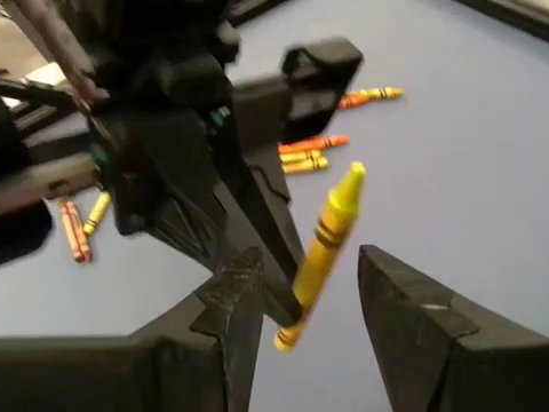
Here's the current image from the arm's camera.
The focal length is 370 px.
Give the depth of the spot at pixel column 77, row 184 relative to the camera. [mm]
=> 131 mm
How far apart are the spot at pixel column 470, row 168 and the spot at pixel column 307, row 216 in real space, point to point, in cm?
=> 14.8 cm
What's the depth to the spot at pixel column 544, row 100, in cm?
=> 34.4 cm
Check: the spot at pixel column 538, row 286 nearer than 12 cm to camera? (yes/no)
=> No
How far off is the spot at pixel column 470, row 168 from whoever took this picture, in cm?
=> 32.2 cm
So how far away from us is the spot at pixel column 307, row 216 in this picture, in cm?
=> 33.7 cm
